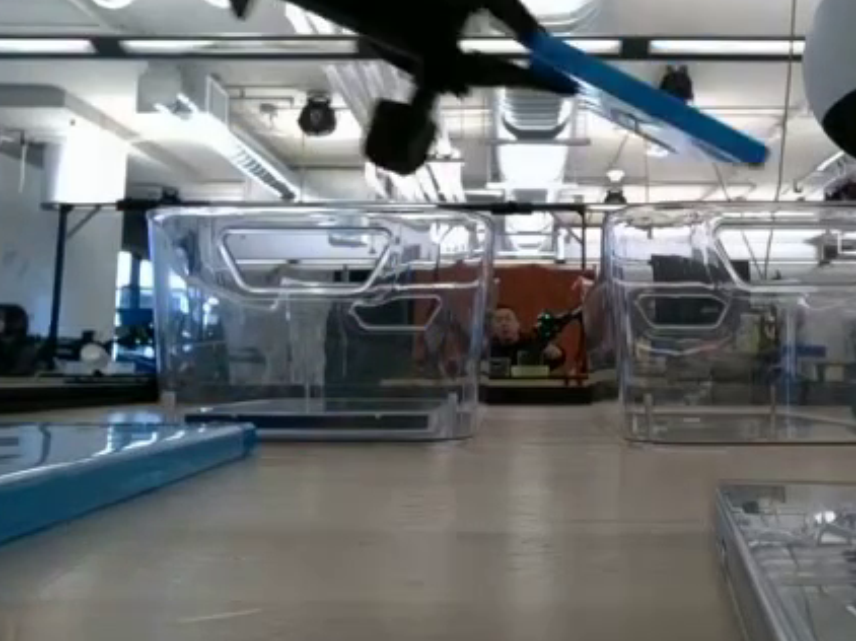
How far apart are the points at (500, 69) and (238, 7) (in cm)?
15.7
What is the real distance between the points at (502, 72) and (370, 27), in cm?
8.2
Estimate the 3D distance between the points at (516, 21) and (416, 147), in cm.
9.3
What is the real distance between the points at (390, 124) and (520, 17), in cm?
9.8
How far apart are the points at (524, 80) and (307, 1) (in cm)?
13.4
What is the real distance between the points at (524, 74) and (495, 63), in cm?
1.9
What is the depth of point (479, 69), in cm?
38.7
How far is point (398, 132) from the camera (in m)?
0.39
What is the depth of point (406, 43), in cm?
39.3
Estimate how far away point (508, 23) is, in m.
0.38
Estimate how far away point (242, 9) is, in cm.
39.2
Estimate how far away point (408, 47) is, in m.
0.40
